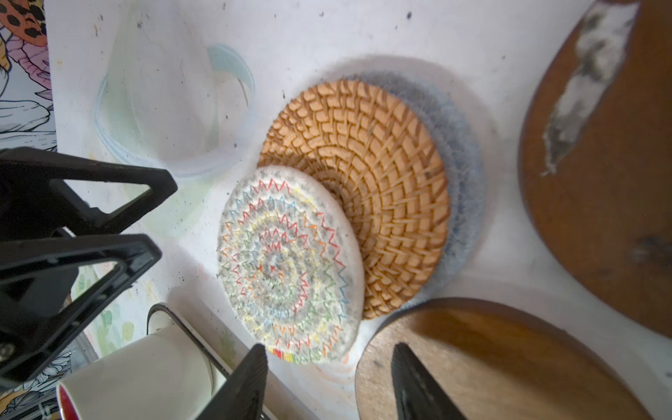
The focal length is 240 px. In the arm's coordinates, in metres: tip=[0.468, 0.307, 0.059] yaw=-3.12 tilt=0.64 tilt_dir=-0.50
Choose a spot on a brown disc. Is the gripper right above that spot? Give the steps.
Brown disc: pixel (510, 363)
Where the gripper would land: (346, 334)
Gap right in the image ≈ 0.061 m
Gap up in the image ≈ 0.004 m
Image right, in the arm's axes = (cos(yaw), sin(yaw)) = (cos(-3.12), sin(-3.12)) = (-1.000, -0.022)
Image up, in the arm's axes = (-sin(yaw), cos(yaw)) = (0.022, -1.000)
Move = gap right · image right + gap up · image up = 0.061 · (-1.000, -0.022) + 0.004 · (0.022, -1.000) = (-0.061, -0.005) m
Goal = tip + move = (0.468, 0.307) + (-0.061, -0.005) = (0.407, 0.302) m
Distance to move = √((-0.061)² + (-0.005)²) = 0.061 m
Lined up (within 0.02 m)? 0.061 ≥ 0.02, so no
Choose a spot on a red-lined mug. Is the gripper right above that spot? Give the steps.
Red-lined mug: pixel (146, 375)
Where the gripper would land: (346, 334)
Gap right in the image ≈ -0.160 m
Gap up in the image ≈ -0.074 m
Image right, in the arm's axes = (cos(yaw), sin(yaw)) = (cos(-3.12), sin(-3.12)) = (-1.000, -0.022)
Image up, in the arm's axes = (-sin(yaw), cos(yaw)) = (0.022, -1.000)
Move = gap right · image right + gap up · image up = -0.160 · (-1.000, -0.022) + (-0.074) · (0.022, -1.000) = (0.158, 0.078) m
Goal = tip + move = (0.468, 0.307) + (0.158, 0.078) = (0.626, 0.385) m
Distance to move = √(0.158² + 0.078²) = 0.176 m
Lined up (within 0.02 m)? 0.176 ≥ 0.02, so no
